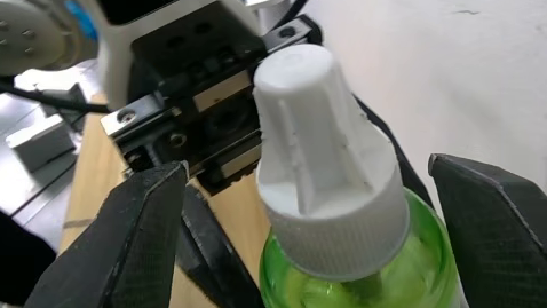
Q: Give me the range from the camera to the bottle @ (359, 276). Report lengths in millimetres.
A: About 88 millimetres
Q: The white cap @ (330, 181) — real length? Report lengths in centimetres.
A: About 4.7 centimetres
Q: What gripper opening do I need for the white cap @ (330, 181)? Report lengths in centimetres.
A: About 2.7 centimetres
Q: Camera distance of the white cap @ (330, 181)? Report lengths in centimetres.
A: About 8.2 centimetres
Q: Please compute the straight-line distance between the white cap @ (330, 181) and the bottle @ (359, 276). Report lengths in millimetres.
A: About 22 millimetres
